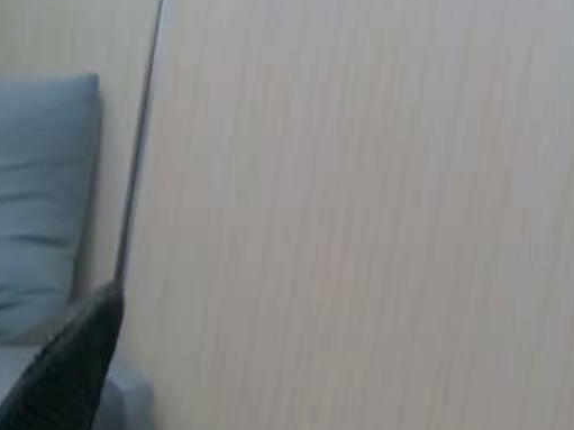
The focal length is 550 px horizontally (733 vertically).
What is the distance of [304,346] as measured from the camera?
913 mm

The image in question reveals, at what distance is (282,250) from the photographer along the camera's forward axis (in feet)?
3.062

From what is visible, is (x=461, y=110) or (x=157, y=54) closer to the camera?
(x=461, y=110)

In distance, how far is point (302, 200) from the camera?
92.3 centimetres

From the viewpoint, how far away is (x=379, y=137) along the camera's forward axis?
0.879 m

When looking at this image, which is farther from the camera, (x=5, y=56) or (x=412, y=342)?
(x=5, y=56)

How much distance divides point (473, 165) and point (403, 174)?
0.348 ft

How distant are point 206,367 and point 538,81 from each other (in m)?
0.649

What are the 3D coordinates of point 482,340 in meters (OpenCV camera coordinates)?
(0.298, 0.144, 0.807)

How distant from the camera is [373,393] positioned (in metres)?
0.866

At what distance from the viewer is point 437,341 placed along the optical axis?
83.2 cm

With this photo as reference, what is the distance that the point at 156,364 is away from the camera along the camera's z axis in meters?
1.019

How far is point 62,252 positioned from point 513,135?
762 mm

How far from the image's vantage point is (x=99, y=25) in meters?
1.087

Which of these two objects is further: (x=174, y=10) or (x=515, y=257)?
(x=174, y=10)

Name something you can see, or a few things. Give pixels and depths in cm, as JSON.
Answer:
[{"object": "beige wall", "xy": [452, 164], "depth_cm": 83.4}]

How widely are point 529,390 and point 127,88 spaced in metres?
0.805

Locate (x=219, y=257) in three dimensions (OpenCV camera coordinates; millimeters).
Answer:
(-118, 59, 977)
